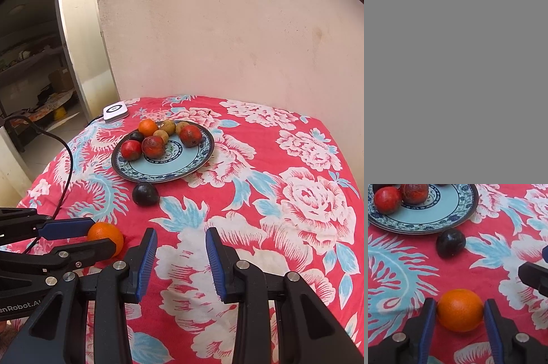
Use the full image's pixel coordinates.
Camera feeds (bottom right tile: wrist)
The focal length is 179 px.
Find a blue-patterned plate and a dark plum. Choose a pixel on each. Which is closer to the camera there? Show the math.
Blue-patterned plate: at (461, 204), depth ≈ 21.0 cm
Dark plum: at (450, 243), depth ≈ 15.6 cm
Depths: 15.6 < 21.0
Closer: dark plum
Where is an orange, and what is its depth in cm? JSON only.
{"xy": [460, 310], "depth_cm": 11.5}
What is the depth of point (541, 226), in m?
0.226
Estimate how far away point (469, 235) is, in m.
0.190
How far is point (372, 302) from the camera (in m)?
0.131
